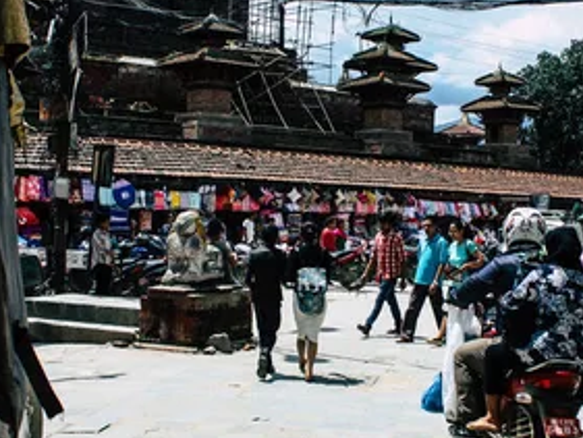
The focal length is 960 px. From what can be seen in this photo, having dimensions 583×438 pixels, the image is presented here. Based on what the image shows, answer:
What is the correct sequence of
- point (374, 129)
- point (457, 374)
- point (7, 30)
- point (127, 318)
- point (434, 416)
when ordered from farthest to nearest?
1. point (374, 129)
2. point (127, 318)
3. point (434, 416)
4. point (457, 374)
5. point (7, 30)

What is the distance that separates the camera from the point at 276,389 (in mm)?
9560

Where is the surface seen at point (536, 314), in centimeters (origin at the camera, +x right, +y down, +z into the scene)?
(150, 59, 583)

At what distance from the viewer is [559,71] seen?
50.5 metres

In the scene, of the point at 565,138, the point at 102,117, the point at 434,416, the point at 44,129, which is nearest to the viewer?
the point at 434,416

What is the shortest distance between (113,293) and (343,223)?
9.01 meters

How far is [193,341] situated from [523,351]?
21.9 feet

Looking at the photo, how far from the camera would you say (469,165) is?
32852 millimetres

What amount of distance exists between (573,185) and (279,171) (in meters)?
14.6

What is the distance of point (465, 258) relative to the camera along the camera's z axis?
487 inches

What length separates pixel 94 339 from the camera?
13054 mm

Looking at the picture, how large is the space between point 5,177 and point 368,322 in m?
9.87

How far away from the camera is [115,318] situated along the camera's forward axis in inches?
525

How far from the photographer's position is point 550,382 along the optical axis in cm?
578

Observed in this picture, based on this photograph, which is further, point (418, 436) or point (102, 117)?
point (102, 117)

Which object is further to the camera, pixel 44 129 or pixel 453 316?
pixel 44 129

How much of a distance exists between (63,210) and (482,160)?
23.9 metres

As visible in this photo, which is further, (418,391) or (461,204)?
(461,204)

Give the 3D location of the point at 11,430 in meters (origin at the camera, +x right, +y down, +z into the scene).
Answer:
(-1.01, 0.76, 3.58)

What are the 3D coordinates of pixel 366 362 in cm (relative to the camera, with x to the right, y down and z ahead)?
(89, 169, 1143)

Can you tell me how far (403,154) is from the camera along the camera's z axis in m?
33.0

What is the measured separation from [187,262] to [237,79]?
65.4 feet

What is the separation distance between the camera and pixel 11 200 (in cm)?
434
